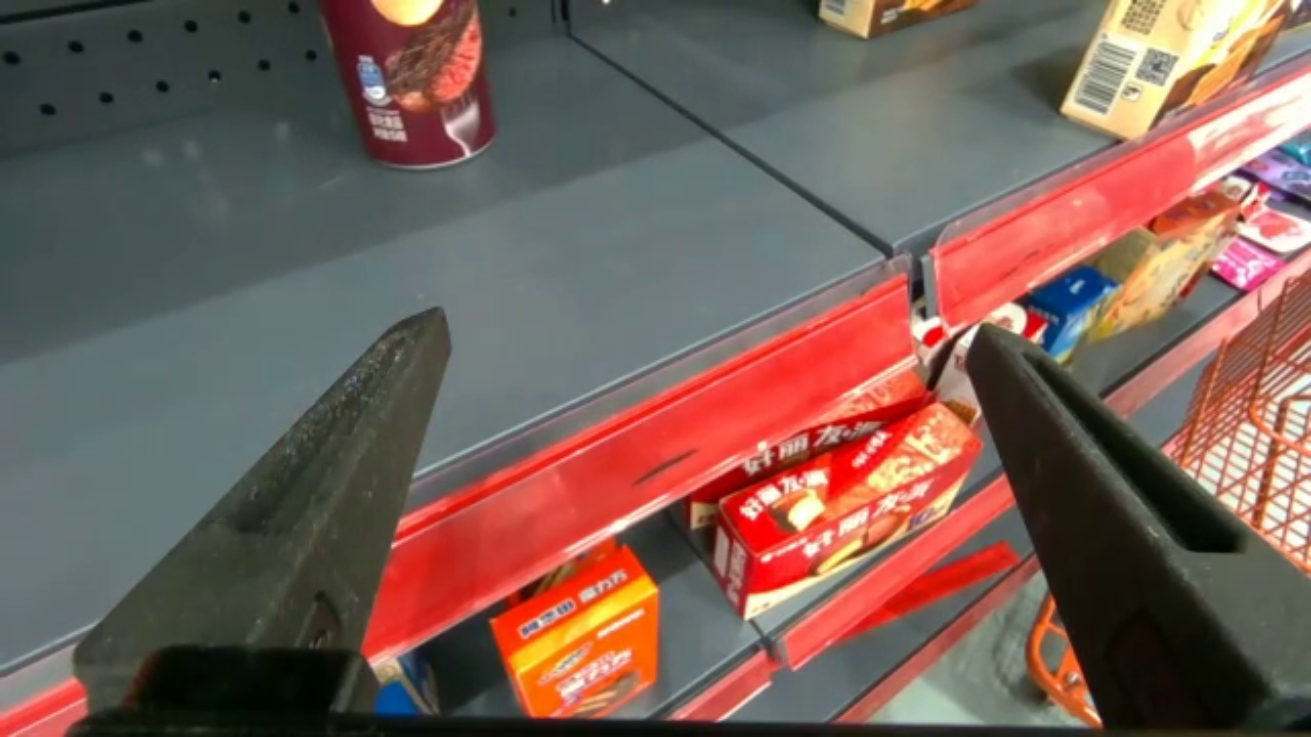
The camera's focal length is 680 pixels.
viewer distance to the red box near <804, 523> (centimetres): 53.1
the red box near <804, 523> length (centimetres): 25.2
